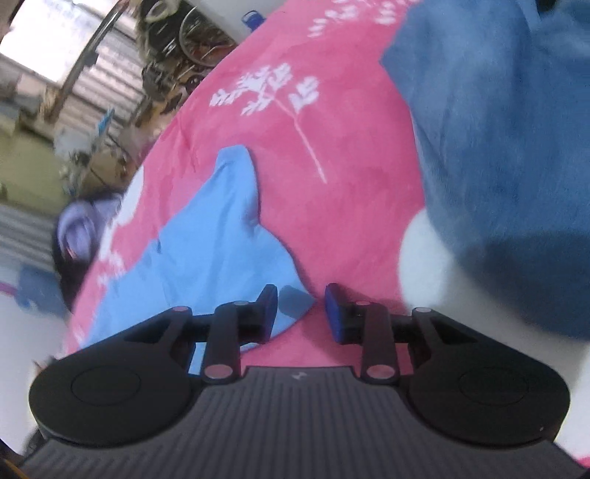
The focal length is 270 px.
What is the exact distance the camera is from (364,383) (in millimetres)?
57

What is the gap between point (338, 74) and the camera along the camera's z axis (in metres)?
0.204

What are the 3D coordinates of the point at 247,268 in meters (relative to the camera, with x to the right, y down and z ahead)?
(-0.038, 0.019, 0.191)

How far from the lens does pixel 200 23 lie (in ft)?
3.610

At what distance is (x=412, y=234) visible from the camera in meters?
0.136

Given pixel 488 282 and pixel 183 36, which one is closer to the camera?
pixel 488 282

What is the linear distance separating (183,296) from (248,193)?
0.111 metres

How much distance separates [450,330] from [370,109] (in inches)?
6.21

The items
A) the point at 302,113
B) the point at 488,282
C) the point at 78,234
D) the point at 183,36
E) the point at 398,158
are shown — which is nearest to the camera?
the point at 488,282

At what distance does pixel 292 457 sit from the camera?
0.118 ft

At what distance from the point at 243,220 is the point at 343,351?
0.121 meters

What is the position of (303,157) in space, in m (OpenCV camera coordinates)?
(0.003, -0.063, 0.199)

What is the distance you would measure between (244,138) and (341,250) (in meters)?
0.162

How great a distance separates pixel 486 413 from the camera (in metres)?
0.039

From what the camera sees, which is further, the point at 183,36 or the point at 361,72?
the point at 183,36

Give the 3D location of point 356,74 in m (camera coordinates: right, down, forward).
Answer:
(0.046, -0.137, 0.192)

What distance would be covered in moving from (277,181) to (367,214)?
8.3 centimetres

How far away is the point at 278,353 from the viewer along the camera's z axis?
0.165m

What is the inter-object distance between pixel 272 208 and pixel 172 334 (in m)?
0.142

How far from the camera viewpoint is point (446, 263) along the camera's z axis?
12.2 cm

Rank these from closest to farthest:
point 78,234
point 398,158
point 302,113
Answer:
point 398,158 < point 302,113 < point 78,234

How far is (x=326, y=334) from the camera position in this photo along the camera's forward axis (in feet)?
0.489
